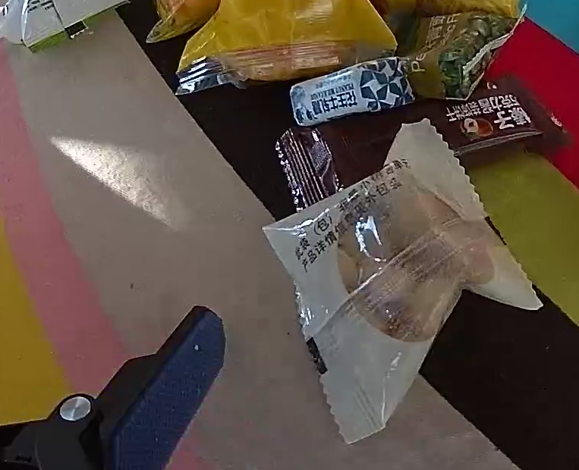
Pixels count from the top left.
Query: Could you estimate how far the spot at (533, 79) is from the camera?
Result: 0.164 m
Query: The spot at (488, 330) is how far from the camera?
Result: 0.122 m
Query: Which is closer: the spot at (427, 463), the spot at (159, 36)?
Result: The spot at (427, 463)
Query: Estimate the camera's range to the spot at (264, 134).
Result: 0.160 m
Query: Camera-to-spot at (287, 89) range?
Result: 0.169 m
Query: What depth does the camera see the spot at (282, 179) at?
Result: 0.151 m
